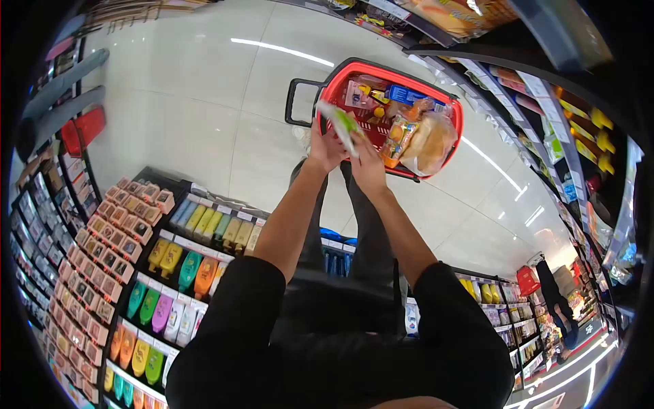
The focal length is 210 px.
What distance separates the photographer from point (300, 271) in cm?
50.6

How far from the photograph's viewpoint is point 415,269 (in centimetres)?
40.2

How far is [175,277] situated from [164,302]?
0.213 meters

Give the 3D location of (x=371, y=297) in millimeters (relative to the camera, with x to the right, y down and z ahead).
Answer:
(106, 224, 483)

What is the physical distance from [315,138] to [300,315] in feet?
1.379

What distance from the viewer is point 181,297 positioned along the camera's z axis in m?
0.693

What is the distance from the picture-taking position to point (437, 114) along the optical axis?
1.695ft

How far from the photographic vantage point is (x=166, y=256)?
79.4 cm

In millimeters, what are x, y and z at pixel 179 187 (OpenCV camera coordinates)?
(-938, -130, 1060)

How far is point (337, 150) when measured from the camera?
1.708 ft

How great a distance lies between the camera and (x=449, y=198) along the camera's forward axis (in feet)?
4.322

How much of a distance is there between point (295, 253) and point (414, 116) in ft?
1.608

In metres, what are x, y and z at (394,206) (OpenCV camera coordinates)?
(0.142, -0.003, 0.445)

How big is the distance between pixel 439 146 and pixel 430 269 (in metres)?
0.360

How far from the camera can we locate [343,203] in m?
1.518

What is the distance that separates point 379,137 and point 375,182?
497mm

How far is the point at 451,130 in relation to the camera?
513 millimetres
